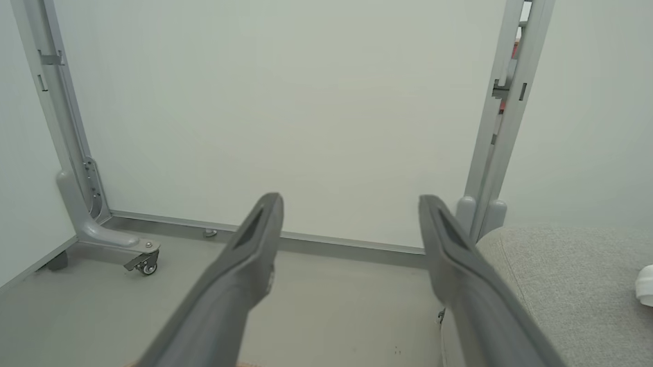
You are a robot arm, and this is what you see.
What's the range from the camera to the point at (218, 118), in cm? About 79 cm.
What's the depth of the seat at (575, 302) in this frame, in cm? It's roughly 33 cm from the lens.
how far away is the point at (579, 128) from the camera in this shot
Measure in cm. The camera is 64 cm from the point at (579, 128).
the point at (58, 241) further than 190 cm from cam no
